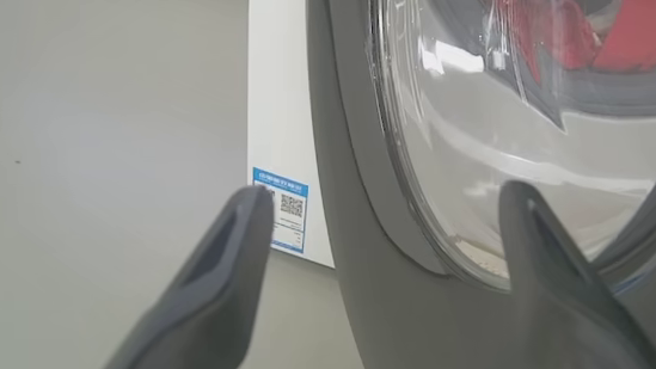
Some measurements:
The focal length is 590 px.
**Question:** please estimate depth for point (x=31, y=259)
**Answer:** 73.9 cm

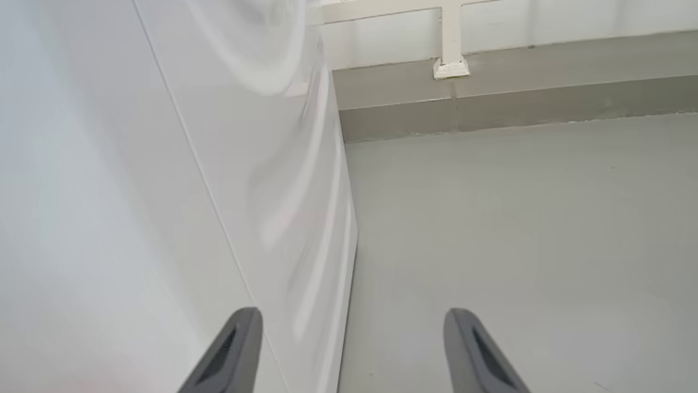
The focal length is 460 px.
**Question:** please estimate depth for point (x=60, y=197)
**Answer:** 16.9 cm

